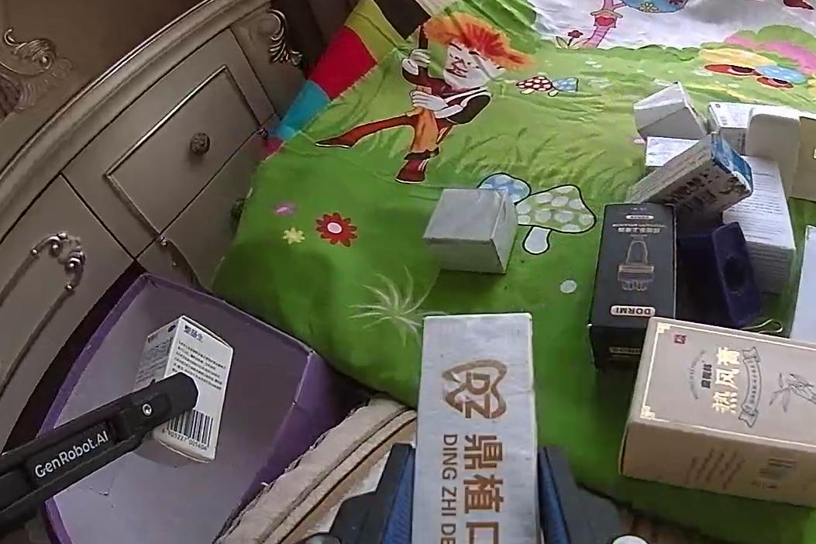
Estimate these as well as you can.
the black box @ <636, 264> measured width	4 centimeters
